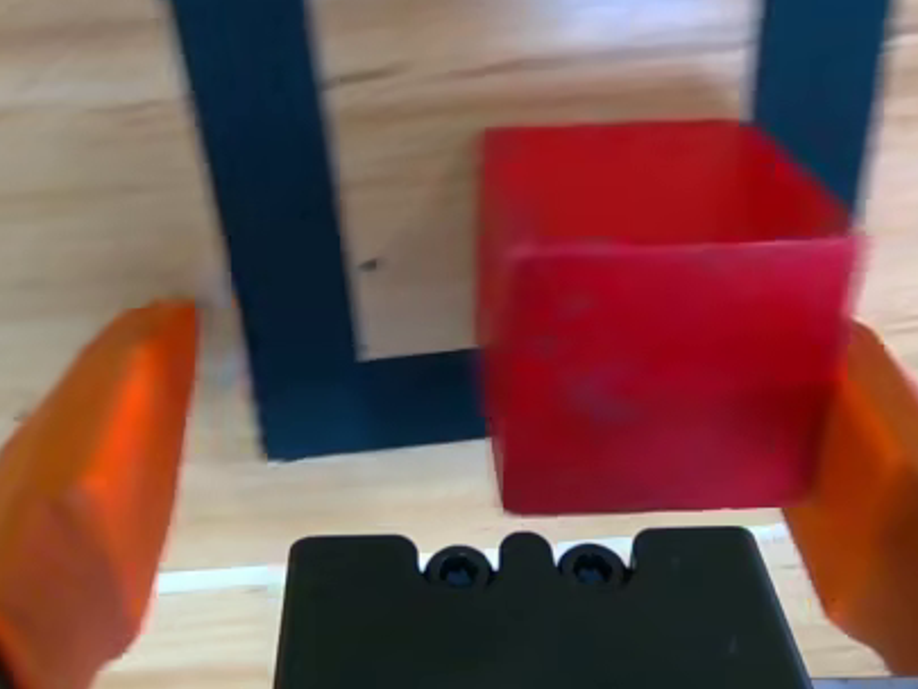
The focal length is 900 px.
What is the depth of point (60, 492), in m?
0.093
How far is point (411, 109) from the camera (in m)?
0.131
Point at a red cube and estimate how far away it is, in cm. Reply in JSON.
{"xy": [667, 266], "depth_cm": 9.7}
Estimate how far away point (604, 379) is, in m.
0.105
